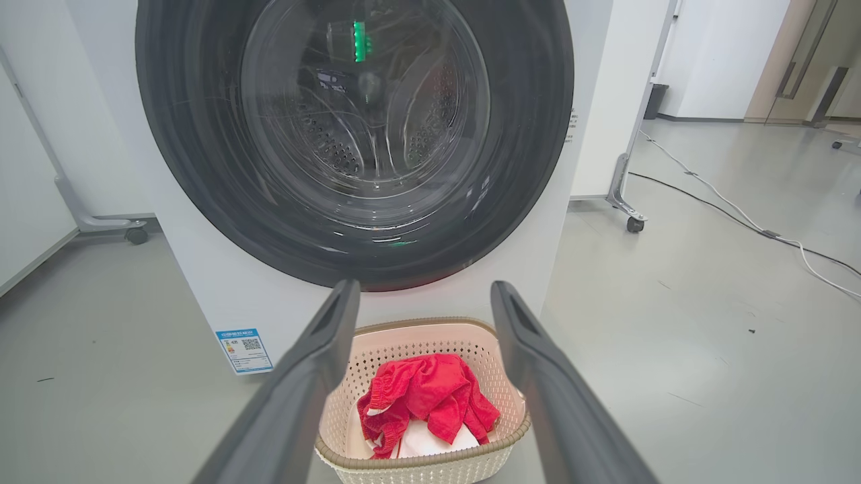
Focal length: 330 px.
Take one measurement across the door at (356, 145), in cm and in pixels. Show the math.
Physical size ≈ 46.3 cm
Opposite edges: (158, 145), (562, 145)
Size in pixels = 562 - 158 = 404 px
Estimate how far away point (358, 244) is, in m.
0.451
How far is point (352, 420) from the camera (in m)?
0.528
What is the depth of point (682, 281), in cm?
90.6
